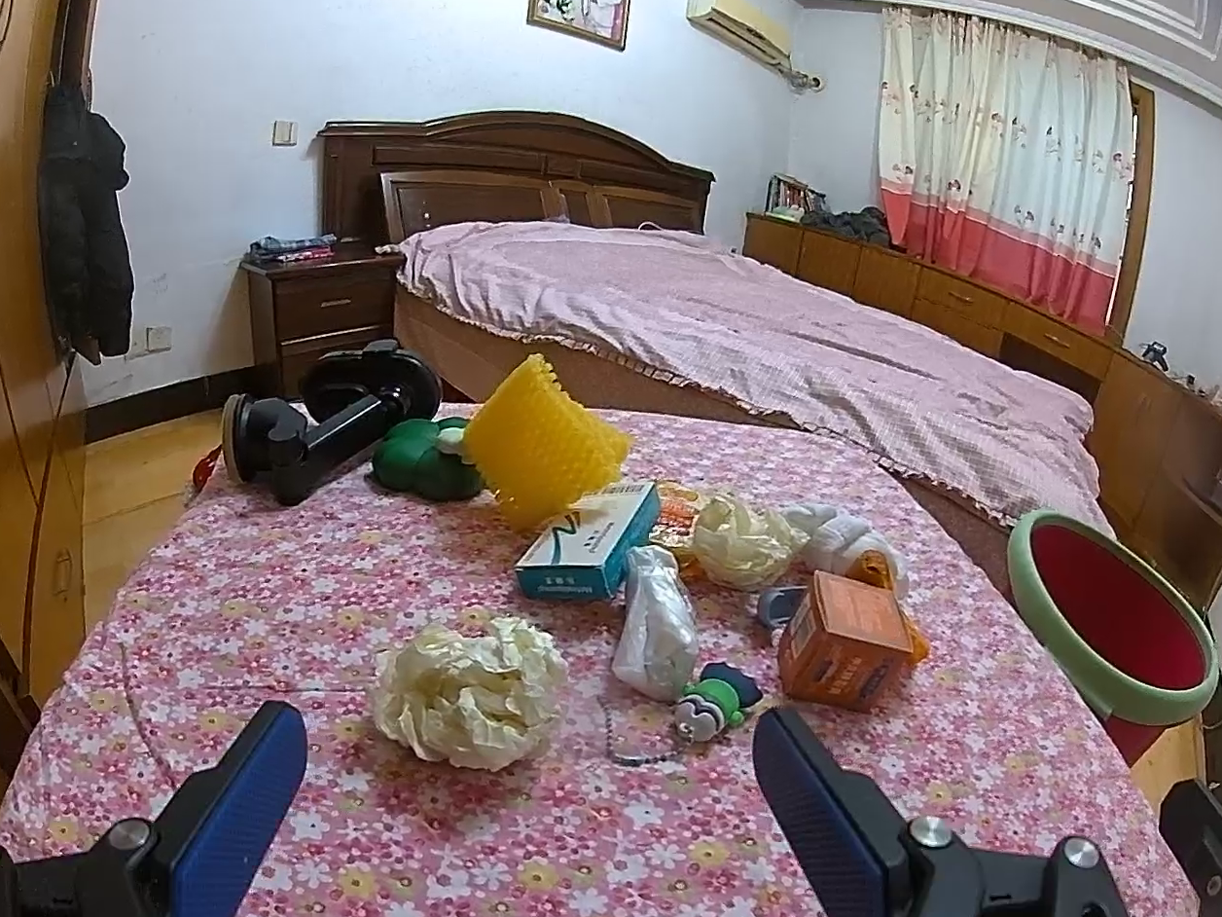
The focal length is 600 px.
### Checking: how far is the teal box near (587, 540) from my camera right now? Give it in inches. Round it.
12

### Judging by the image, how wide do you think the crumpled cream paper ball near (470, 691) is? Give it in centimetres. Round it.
5

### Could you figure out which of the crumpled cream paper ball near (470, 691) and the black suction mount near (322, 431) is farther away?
black suction mount

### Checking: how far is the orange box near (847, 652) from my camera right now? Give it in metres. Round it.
0.23

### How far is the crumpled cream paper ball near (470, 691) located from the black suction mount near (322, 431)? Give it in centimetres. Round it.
24

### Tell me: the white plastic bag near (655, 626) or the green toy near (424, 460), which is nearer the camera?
white plastic bag

